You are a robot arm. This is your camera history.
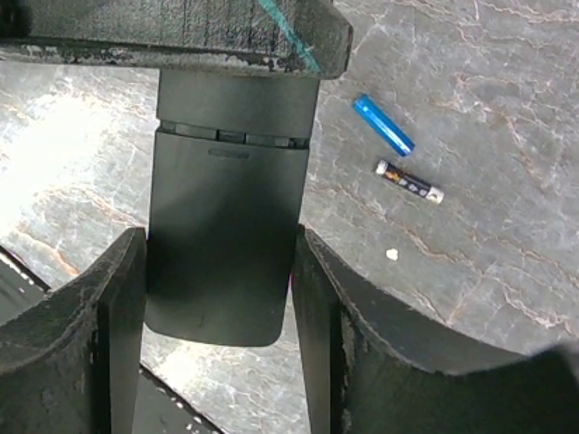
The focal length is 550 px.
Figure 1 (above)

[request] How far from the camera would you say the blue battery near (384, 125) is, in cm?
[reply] 31.8
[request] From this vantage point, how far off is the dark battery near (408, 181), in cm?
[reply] 32.5
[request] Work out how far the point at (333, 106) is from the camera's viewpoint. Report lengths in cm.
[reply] 32.3
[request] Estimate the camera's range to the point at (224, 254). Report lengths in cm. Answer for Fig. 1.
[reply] 14.0
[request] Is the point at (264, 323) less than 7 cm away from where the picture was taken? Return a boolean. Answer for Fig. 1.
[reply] false
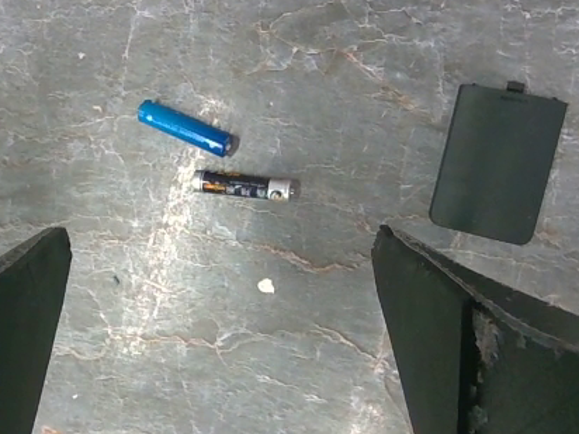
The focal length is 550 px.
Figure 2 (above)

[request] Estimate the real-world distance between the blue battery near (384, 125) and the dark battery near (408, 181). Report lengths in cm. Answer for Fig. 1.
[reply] 3.5
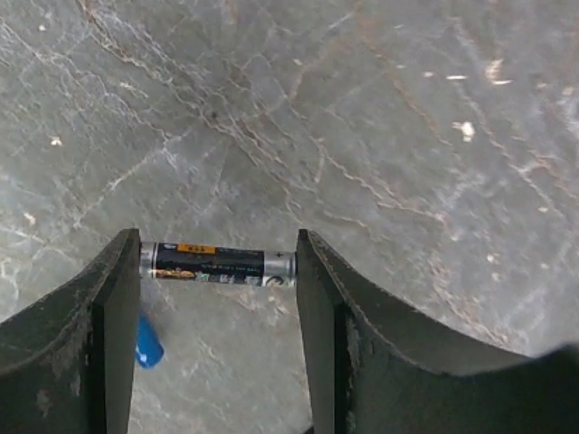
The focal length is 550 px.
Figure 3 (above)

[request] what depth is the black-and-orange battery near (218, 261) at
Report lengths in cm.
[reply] 13.9
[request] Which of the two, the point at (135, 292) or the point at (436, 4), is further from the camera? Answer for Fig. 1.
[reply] point at (436, 4)
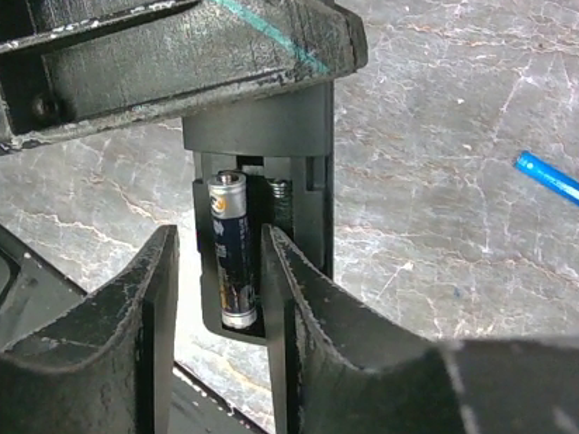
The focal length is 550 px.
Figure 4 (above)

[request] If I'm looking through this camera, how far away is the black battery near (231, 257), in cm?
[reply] 14.2
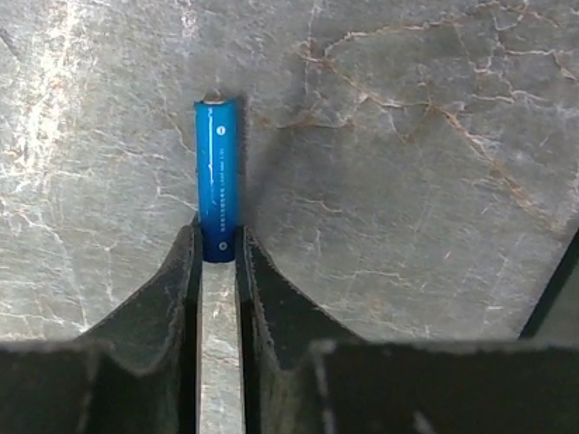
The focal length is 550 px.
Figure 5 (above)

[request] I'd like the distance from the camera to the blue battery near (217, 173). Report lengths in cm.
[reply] 13.9
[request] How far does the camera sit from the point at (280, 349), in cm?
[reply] 7.5
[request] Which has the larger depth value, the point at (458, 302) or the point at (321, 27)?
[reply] point at (458, 302)
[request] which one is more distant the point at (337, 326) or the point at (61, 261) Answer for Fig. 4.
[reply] point at (61, 261)
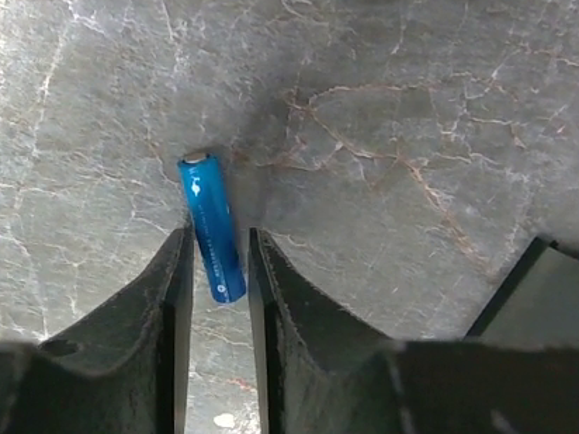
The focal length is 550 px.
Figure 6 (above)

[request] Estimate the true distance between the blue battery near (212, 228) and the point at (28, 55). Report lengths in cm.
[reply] 6.4
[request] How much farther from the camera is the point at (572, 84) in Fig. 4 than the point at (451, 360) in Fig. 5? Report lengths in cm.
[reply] 26.9
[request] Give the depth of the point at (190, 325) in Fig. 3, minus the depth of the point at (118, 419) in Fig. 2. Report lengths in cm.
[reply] -5.3
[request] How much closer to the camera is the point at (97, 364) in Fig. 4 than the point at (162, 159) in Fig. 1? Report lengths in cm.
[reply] 7.1
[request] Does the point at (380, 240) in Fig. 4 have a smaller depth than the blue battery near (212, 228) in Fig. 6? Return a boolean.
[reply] false
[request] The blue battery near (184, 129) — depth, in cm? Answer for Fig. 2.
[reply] 23.0
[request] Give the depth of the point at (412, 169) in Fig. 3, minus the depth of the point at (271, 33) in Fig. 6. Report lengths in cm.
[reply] 8.8
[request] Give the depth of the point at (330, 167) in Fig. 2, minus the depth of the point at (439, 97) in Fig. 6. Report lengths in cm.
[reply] 8.5
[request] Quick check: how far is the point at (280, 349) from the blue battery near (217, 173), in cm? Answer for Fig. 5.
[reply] 7.2
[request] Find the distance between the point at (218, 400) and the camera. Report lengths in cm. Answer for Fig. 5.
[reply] 17.4
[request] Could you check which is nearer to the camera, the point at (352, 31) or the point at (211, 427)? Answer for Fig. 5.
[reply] point at (352, 31)
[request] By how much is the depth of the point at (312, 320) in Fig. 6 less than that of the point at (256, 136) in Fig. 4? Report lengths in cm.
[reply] 4.2
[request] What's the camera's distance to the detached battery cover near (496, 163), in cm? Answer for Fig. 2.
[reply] 21.7
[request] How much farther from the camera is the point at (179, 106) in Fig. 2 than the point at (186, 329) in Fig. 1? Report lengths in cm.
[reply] 9.1
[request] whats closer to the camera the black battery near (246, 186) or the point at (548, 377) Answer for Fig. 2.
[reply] point at (548, 377)
